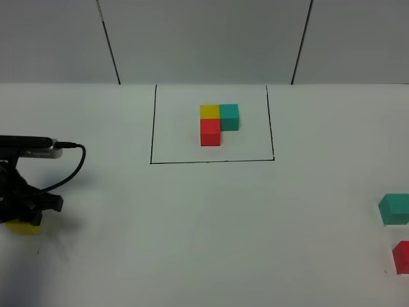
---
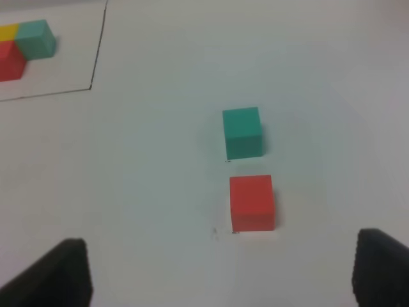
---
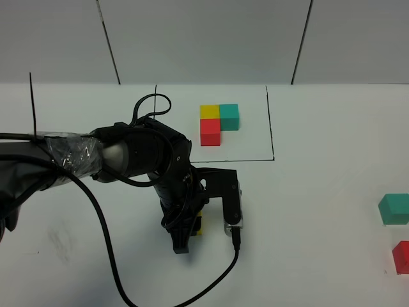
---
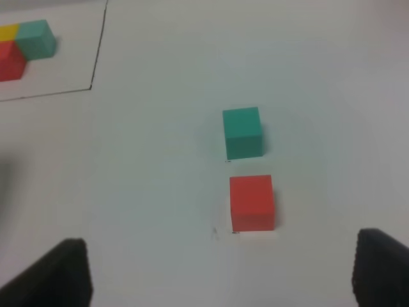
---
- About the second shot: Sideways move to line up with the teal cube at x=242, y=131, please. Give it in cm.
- right: 3.7 centimetres
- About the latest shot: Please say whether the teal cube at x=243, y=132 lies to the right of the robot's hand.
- yep
